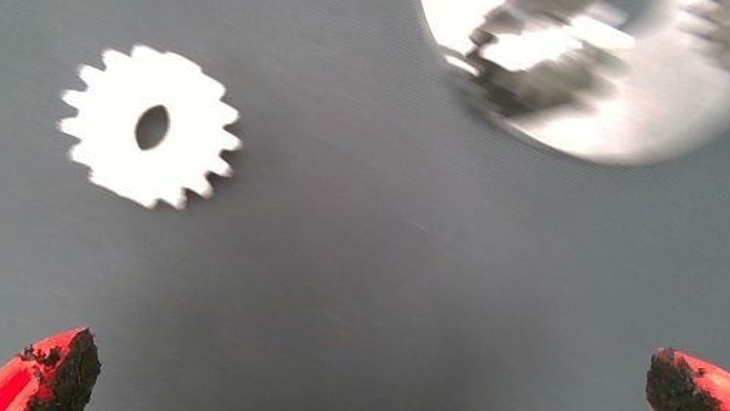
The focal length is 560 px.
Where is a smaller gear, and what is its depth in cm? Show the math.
Location: (143, 79)
Opposite edges: (117, 193), (184, 59)
Size in the image = sqrt((184 - 117)^2 + (193 - 59)^2) = 150 px
Actual size: about 4.2 cm
Distance = focal length * actual size / size in the image = 560 * 4.2 / 150 = 15.7 cm
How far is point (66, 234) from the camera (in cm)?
17.6
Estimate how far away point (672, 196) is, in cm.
22.0
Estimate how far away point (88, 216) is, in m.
0.177
